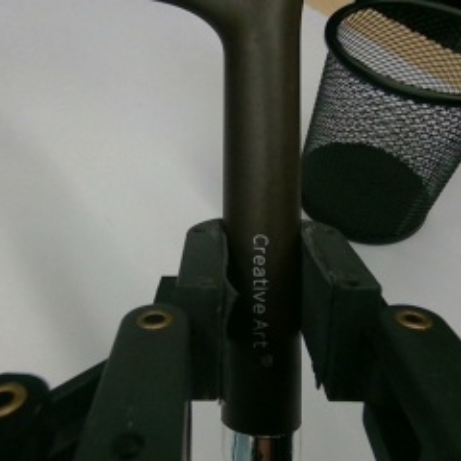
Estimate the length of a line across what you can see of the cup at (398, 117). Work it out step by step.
Real span ≈ 7.9 cm
Endpoints: (325, 62), (459, 163)
Span in the image = √((459 − 325)² + (163 − 62)²) = 168 px
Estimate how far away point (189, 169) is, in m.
0.267
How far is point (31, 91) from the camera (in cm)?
31.1
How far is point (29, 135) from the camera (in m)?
0.279
